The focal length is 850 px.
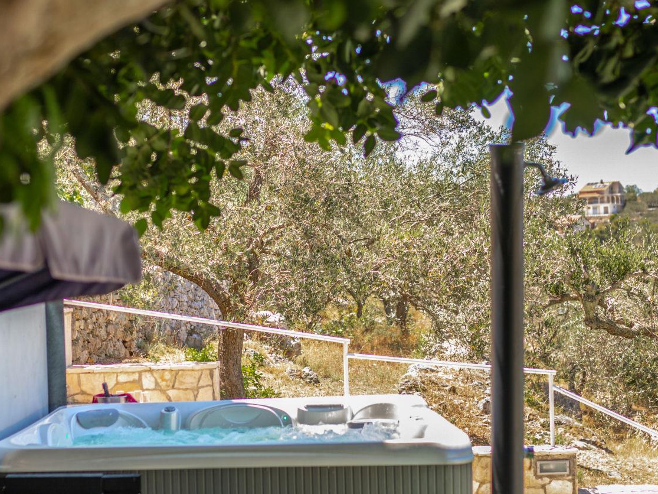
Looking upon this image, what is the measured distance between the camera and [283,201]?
8334 millimetres

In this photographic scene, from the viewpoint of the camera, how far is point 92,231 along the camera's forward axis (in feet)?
8.00

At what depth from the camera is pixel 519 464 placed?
2.60 m

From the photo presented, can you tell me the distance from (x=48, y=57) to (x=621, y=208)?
9.84m

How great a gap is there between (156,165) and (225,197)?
605 centimetres

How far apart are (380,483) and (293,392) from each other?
633 centimetres

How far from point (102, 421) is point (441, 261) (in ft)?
16.6

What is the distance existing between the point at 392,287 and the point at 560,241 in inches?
71.2

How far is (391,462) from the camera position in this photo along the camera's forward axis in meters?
3.65

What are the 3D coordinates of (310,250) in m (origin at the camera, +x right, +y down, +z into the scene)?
(-0.20, 0.03, 8.53)

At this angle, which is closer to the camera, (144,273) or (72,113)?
(72,113)

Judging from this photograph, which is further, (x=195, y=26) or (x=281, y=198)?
(x=281, y=198)

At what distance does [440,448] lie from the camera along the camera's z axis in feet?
12.0

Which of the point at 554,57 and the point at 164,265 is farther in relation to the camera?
the point at 164,265

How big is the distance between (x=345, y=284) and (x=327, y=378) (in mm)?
2438

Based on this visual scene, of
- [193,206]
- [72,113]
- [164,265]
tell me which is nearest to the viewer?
[72,113]

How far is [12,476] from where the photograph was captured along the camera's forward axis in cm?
356

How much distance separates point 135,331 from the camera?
998 cm

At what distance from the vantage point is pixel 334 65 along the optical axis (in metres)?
2.02

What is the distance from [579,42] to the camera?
5.41 feet

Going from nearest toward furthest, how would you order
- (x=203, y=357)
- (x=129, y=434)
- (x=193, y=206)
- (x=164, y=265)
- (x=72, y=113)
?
(x=72, y=113) → (x=193, y=206) → (x=129, y=434) → (x=164, y=265) → (x=203, y=357)

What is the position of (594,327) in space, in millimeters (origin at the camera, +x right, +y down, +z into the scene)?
(2755, 838, 9146)

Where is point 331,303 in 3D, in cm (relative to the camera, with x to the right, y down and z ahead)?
(2, 62, 938)
